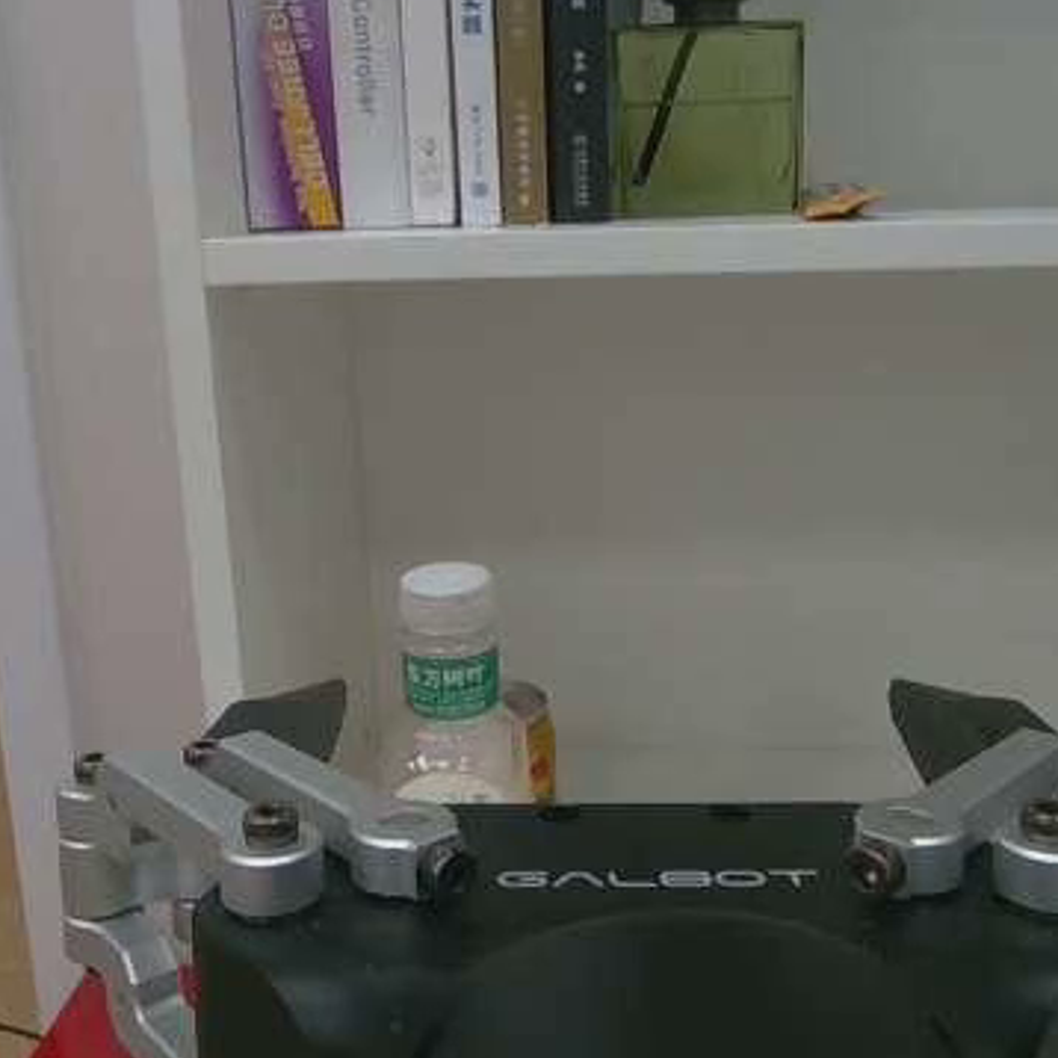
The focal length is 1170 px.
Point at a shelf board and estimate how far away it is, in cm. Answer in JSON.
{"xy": [1038, 234], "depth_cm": 44.3}
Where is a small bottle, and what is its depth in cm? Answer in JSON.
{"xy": [728, 155], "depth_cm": 55.3}
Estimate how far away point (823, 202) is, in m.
0.490
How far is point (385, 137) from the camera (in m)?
0.506
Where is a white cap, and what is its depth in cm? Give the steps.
Location: (447, 598)
Endpoints: (400, 599), (495, 599)
Apparent size = 495 - 400 = 95 px
Real size ≈ 3.9 cm
Distance = focal length × real size / apparent size = 1170 × 3.9 / 95 = 48.0 cm
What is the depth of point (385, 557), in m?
0.742
